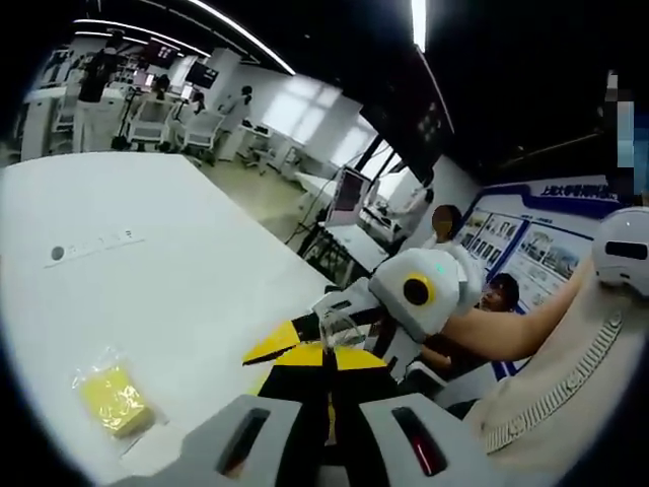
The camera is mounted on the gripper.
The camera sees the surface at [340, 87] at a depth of fourteen feet.
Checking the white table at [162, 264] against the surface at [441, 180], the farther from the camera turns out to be the surface at [441, 180].
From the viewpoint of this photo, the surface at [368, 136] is fourteen feet away.
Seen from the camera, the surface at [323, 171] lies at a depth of fifteen feet.
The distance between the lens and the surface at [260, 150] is fourteen feet.
